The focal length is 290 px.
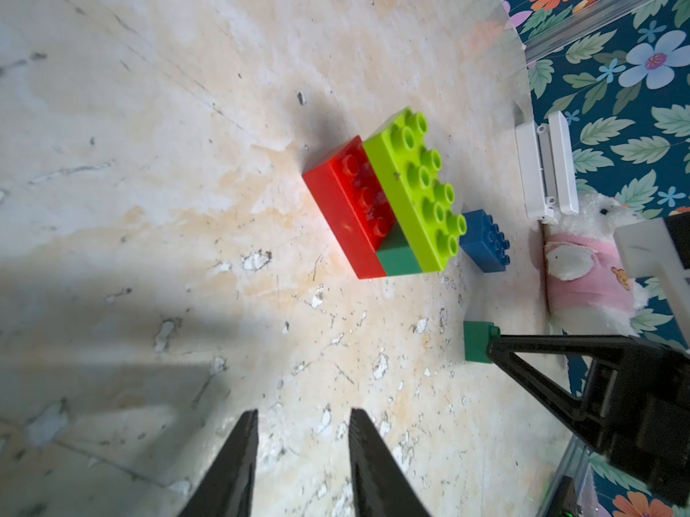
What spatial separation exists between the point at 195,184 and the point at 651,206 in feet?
2.643

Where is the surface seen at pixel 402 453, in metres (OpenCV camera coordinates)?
(0.033, 0.110, 0.179)

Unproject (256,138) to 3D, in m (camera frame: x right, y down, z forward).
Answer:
(-0.040, -0.050, 0.126)

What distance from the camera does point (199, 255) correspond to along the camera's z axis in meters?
0.101

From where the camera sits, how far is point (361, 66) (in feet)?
0.643

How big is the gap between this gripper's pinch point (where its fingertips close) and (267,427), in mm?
30

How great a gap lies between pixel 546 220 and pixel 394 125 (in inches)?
20.52

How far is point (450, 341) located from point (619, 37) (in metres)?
0.752

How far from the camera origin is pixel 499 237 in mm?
300

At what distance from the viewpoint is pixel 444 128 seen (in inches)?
11.43

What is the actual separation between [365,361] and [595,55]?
32.52 inches

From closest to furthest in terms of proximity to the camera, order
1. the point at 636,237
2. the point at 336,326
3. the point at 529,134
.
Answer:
1. the point at 336,326
2. the point at 636,237
3. the point at 529,134

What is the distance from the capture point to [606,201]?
533 millimetres

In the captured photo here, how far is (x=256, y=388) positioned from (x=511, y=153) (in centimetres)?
50.1

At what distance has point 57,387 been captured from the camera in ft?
0.223

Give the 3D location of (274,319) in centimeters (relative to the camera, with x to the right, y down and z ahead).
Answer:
(-3.1, 2.5, 12.2)

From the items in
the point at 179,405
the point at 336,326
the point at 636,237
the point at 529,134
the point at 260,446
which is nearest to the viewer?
the point at 179,405

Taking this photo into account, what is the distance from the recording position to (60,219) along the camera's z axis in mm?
72

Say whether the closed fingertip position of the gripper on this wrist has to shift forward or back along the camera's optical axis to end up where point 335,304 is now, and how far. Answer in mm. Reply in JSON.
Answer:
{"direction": "forward", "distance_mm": 57}

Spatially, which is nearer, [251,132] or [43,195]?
[43,195]

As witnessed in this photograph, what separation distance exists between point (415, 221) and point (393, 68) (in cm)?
16.1

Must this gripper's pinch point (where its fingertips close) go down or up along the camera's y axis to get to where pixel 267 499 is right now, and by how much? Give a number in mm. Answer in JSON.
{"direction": "down", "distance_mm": 38}

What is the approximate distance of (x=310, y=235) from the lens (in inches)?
5.64

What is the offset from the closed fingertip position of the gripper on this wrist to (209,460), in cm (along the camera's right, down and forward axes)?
(-3.5, 1.5, 0.1)

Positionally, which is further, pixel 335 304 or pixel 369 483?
pixel 335 304

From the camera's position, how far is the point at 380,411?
16.8 cm
